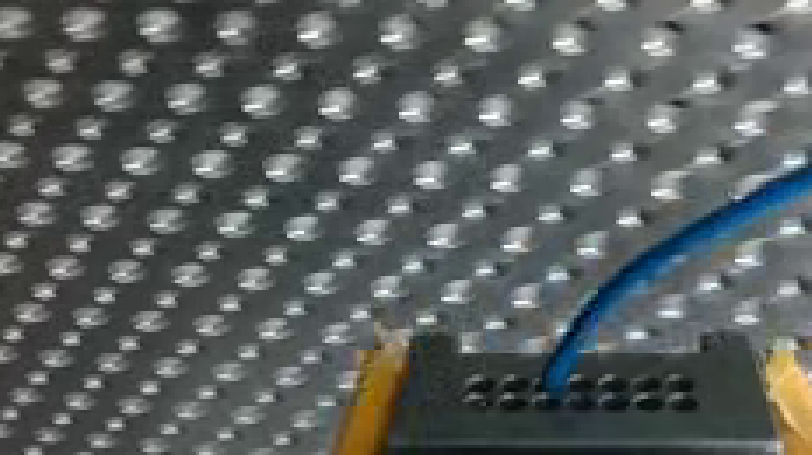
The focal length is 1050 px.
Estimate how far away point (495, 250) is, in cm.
27.9
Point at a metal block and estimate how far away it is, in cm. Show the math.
Position in the image: (656, 428)
Edges: (397, 416), (768, 416)
Size in the image = 768 - 397 = 371 px
True size ≈ 3.8 cm
Depth = focal length · true size / size in the image = 1050 · 3.8 / 371 = 10.8 cm
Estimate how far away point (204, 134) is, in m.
0.27
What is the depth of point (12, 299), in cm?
32.8
